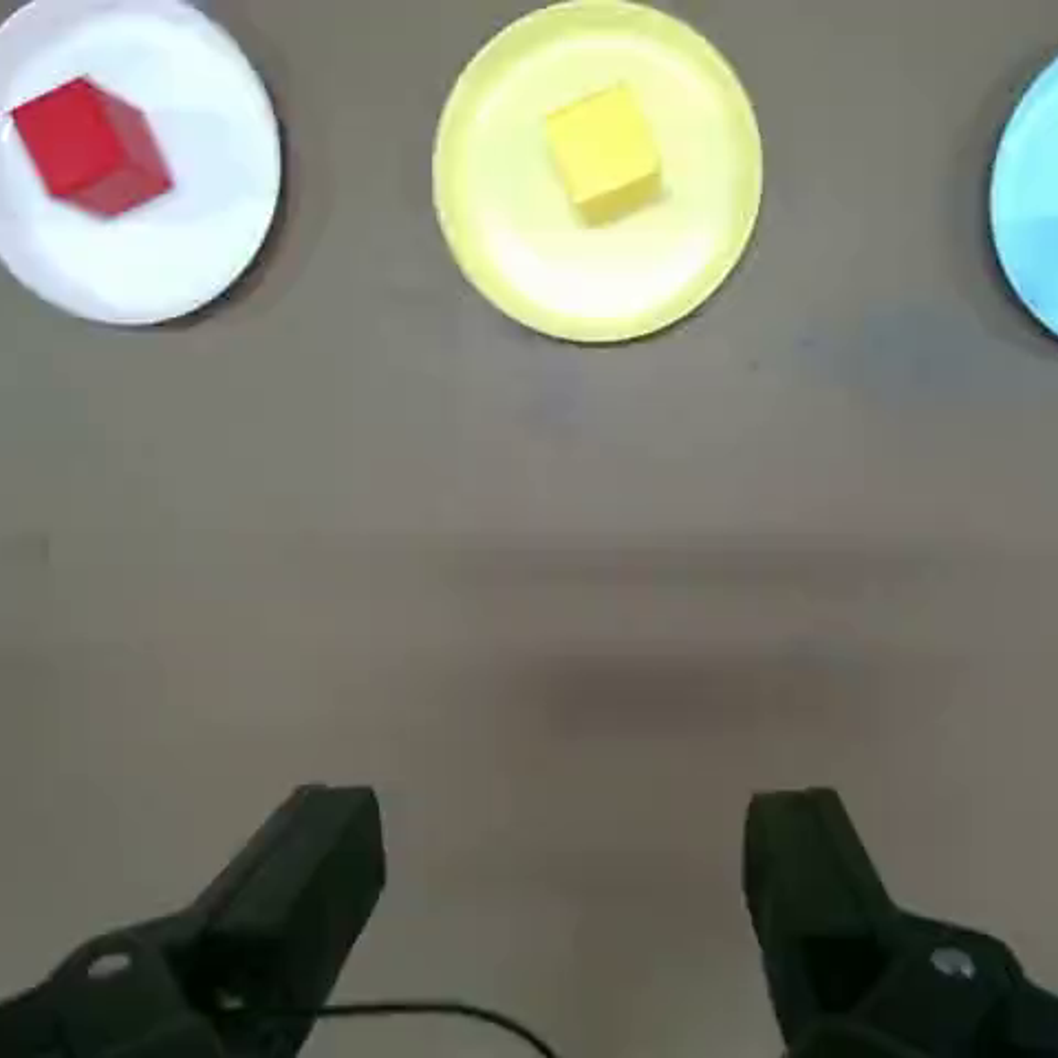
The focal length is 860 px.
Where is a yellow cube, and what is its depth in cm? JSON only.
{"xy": [600, 137], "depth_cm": 44.3}
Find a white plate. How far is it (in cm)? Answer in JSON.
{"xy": [159, 263], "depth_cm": 49.9}
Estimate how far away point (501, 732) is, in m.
0.546
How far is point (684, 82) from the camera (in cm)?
47.9
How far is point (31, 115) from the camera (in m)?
0.447
